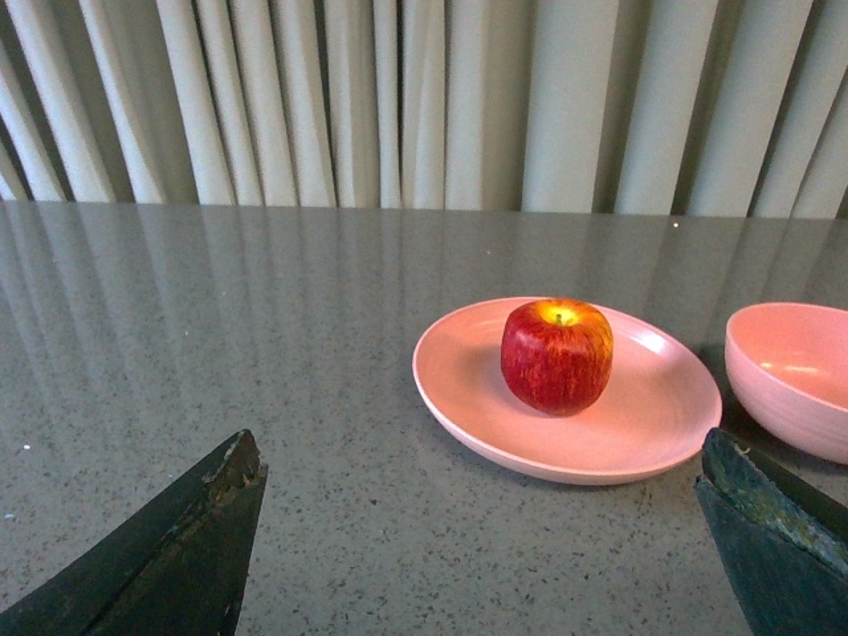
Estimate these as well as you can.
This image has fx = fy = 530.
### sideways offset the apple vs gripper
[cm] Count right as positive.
6.9

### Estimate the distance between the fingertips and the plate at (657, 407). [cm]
28.6

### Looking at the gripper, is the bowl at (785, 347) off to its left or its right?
right

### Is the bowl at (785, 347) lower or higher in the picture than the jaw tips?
higher

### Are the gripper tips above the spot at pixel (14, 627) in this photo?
yes

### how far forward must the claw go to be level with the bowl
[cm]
23.6

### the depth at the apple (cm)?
30.4

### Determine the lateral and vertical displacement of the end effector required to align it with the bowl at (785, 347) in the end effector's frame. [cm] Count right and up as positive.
24.8, -13.0

